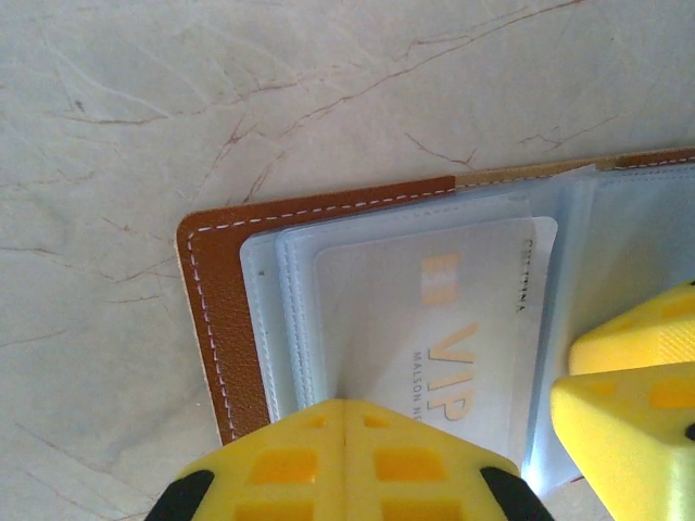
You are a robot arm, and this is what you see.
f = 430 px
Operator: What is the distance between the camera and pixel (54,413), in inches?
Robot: 3.4 inches
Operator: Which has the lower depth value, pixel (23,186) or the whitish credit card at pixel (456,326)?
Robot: Pixel (23,186)
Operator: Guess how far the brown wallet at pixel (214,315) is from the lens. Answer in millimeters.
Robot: 86 millimeters
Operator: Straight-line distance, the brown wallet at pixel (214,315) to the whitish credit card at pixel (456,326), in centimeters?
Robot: 5.4 centimeters
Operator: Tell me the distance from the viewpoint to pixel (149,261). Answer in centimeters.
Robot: 8.1 centimeters
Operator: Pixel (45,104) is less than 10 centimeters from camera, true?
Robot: Yep
